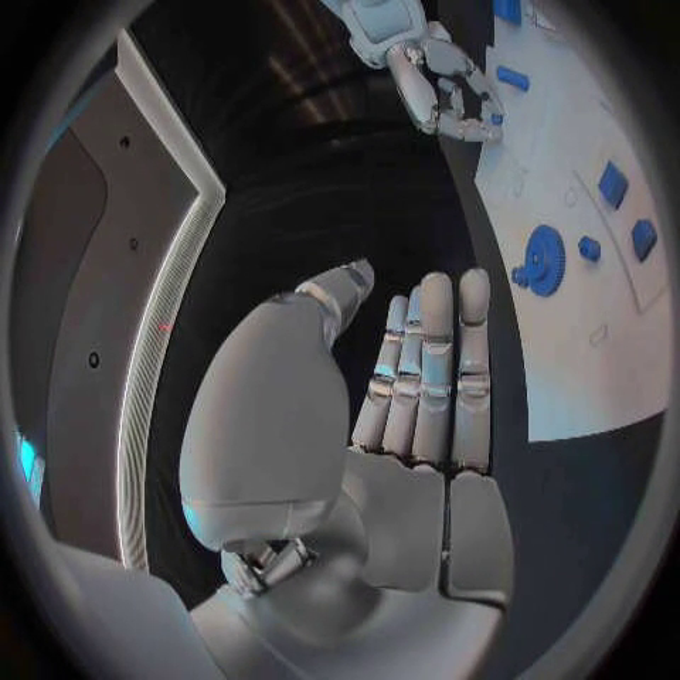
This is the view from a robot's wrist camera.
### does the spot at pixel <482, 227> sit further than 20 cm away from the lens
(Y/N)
Y

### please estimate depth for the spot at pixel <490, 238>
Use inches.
10.8

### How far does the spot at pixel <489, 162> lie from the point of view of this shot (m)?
0.217

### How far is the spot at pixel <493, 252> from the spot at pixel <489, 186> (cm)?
9.8

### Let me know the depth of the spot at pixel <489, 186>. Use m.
0.238

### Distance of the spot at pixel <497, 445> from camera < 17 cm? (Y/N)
N

